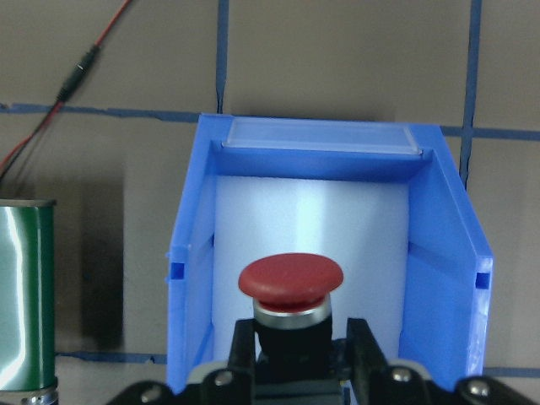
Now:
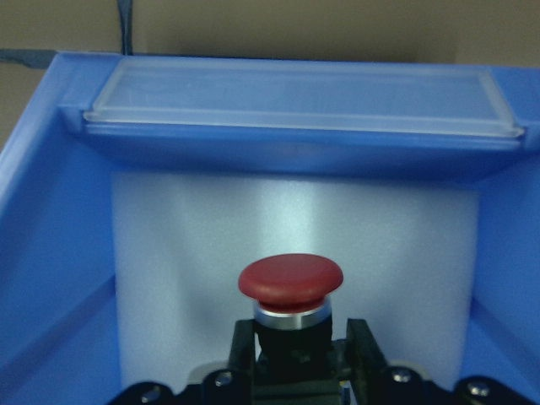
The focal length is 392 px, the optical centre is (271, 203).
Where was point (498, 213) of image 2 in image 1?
[417, 193]
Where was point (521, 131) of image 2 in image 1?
[421, 151]
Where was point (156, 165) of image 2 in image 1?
[243, 172]
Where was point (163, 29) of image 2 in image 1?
[240, 102]
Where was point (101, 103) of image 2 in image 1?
[230, 138]
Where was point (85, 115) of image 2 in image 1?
[223, 143]
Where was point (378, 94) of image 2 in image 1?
[357, 135]
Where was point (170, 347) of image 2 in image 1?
hidden
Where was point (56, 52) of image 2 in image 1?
[178, 113]
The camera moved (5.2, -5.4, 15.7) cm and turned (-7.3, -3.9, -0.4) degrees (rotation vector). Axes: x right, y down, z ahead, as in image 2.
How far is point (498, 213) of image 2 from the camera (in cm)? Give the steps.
Match in image 1: (417, 193)
Lens distortion: small
Without the rotation = (417, 193) rotated by (7.3, 3.9, 0.4) degrees = (450, 143)
Disparity in y = 143 − 213 = -70 px
Pixels from centre = 143 − 203 = -60 px
Depth = (focal length × move down − pixels from centre × move ahead) / disparity = (392 × (-5.4) − (-60) × 15.7) / (-70) = (-2116.8 − (-942)) / (-70) = -1174.8 / (-70) = 16.8 cm
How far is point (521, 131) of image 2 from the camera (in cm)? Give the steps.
Match in image 1: (421, 151)
Lens distortion: small
Without the rotation = (421, 151) rotated by (7.3, 3.9, 0.4) degrees = (457, 98)
Disparity in x = 457 − 521 = -64 px
Pixels from centre = 457 − 271 = 186 px
Depth = (focal length × move right − pixels from centre × move ahead) / disparity = (392 × 5.2 − 186 × 15.7) / (-64) = (2038.4 − 2920.2) / (-64) = -881.8 / (-64) = 13.8 cm
